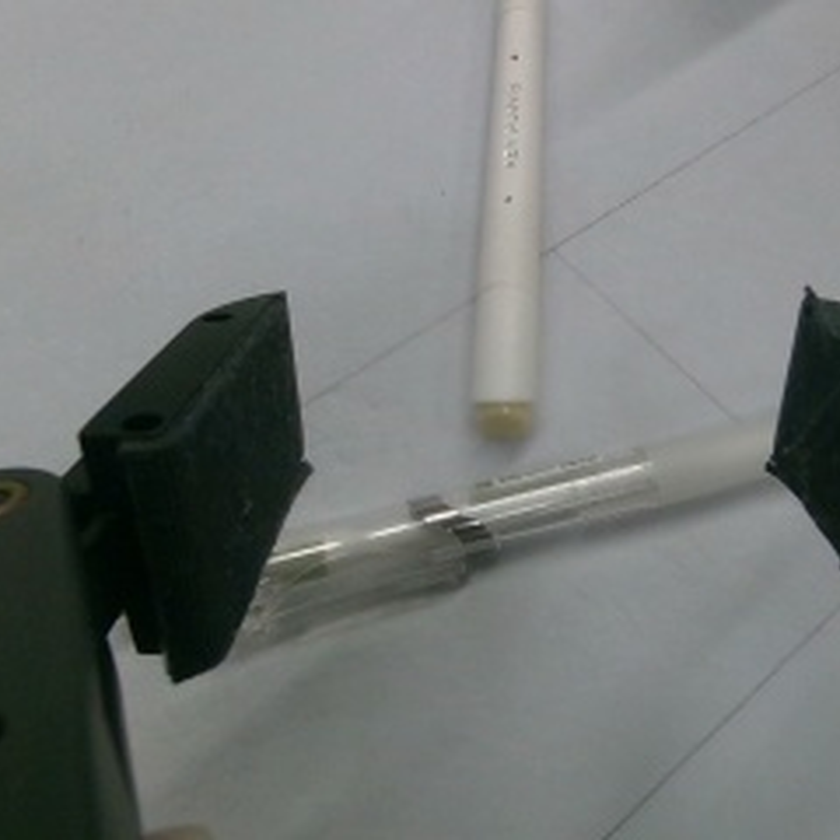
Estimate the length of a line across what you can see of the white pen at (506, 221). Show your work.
Physical span ≈ 1.3 cm
Edge pixels: (486, 221), (542, 222)
Apparent span = √((542 - 486)² + (222 - 221)²) = 56 px
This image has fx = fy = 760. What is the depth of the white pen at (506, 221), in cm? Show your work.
Distance = focal length × physical span / apparent span = 760 × 1.3 / 56 = 17.6 cm
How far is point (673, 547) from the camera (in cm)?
13.8
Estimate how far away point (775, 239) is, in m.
0.174
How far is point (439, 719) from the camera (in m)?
0.124
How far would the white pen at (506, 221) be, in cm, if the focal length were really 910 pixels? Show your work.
Distance = focal length × physical span / apparent span = 910 × 1.3 / 56 = 21.1 cm
